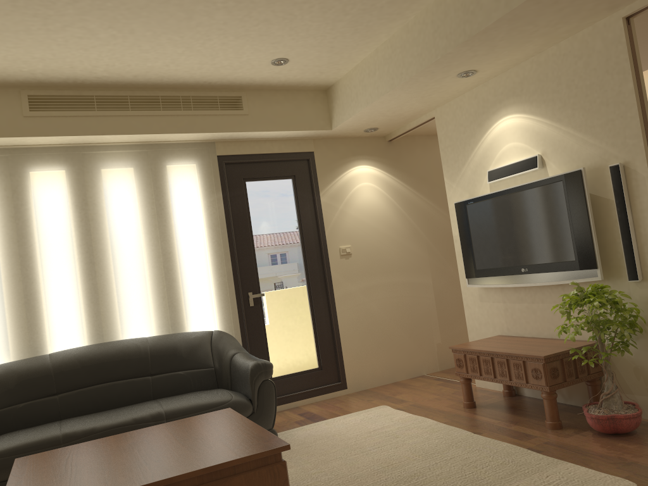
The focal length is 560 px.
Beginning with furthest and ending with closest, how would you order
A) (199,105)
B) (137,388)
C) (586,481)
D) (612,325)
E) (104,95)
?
(199,105)
(104,95)
(137,388)
(612,325)
(586,481)

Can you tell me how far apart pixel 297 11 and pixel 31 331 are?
3.21 metres

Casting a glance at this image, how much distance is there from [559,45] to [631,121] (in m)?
0.80

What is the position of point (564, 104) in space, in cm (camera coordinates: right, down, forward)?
(170, -97, 396)

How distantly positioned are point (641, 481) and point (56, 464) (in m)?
2.89

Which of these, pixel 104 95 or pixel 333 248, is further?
pixel 333 248

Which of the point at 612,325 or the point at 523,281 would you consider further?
the point at 523,281

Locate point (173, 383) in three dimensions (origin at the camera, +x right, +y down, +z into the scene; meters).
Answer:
(-1.19, 1.11, 4.46)

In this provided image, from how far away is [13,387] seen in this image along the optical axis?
13.2ft

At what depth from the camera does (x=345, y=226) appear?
578 cm

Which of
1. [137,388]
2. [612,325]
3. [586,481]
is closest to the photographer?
[586,481]

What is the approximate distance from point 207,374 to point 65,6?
285 cm

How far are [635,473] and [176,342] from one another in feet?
10.9

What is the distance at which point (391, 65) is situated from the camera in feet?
14.6

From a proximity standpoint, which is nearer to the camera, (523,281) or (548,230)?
(548,230)

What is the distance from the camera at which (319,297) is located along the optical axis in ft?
18.4

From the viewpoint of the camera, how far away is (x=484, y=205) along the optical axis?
183 inches

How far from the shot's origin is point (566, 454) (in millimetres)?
3242

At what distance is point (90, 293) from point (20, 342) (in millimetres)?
629

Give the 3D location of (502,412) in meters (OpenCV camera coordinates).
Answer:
(1.35, 1.28, 4.25)

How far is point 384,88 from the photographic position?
15.0ft

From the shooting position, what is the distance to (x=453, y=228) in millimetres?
5210

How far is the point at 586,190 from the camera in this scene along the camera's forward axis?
374cm
